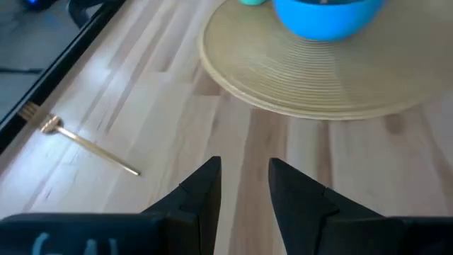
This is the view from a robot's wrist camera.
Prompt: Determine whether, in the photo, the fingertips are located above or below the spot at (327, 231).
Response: above

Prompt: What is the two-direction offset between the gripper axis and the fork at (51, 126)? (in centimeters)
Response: 25.7 cm to the left and 4.7 cm down

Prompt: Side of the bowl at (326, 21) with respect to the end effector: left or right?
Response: right

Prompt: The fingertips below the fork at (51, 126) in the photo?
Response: yes

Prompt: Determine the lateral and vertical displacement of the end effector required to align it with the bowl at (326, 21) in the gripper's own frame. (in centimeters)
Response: 11.0 cm to the right and 8.5 cm up

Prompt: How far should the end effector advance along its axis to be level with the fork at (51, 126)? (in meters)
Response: about 0.201 m

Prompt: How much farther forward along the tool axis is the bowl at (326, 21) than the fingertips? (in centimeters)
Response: about 21.2 cm

